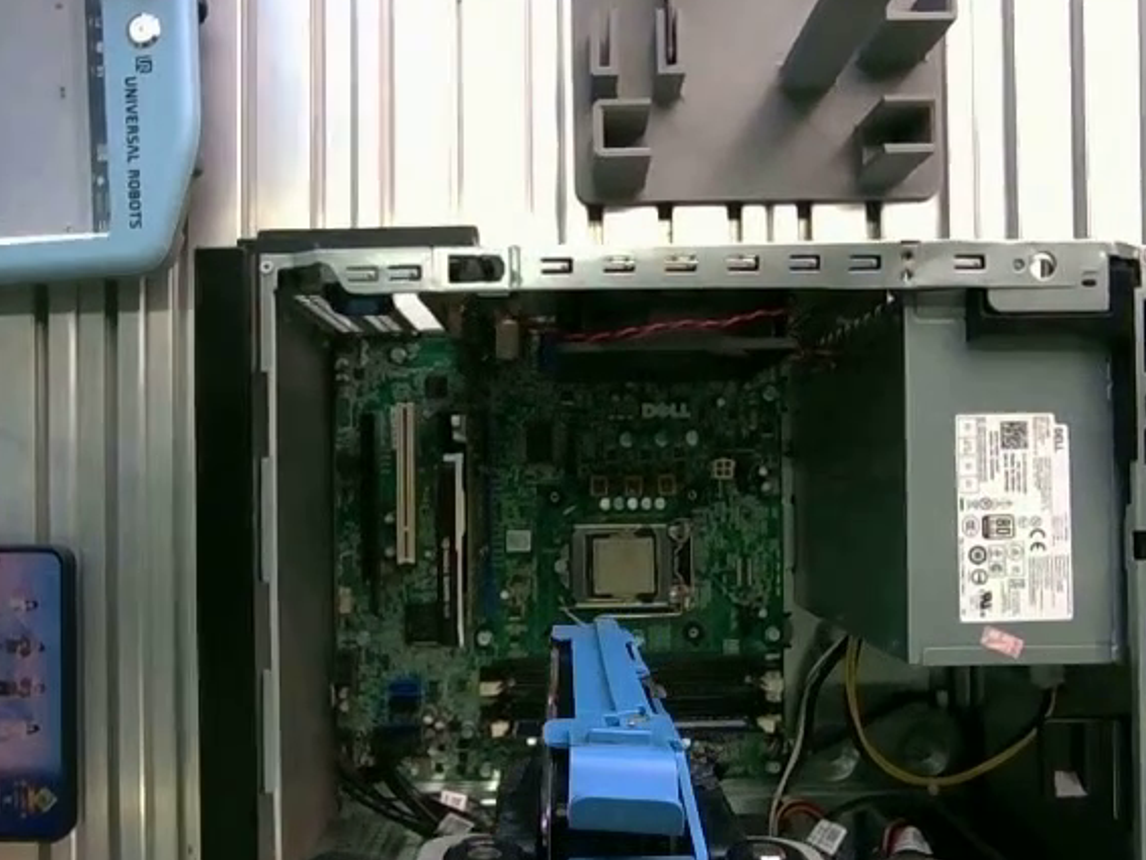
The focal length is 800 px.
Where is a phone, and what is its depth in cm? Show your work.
Pixel: (1, 602)
Opposite edges: (2, 547), (2, 840)
Size in pixels = 840 − 547 = 293 px
True size ≈ 16.5 cm
Distance from the camera = focal length × true size ÷ size in pixels = 800 × 16.5 ÷ 293 = 45.1 cm
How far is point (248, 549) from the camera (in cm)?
28.2
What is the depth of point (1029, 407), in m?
0.296
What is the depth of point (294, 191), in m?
0.456
